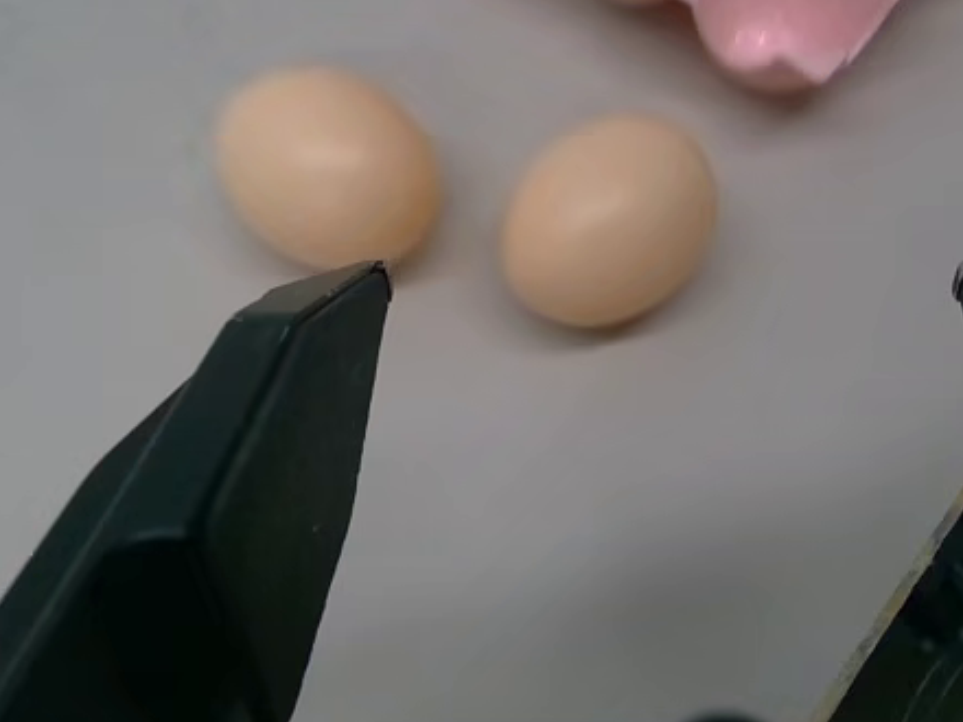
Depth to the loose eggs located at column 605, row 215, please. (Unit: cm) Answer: Its depth is about 15.8 centimetres.
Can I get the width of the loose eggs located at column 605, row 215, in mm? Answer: Maybe 46 millimetres.
